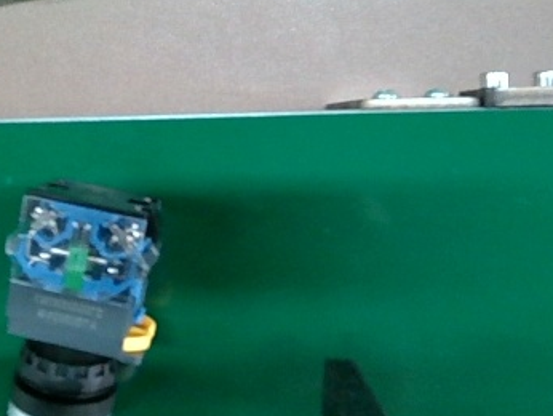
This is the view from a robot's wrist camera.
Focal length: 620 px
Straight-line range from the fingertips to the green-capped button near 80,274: 3 cm.
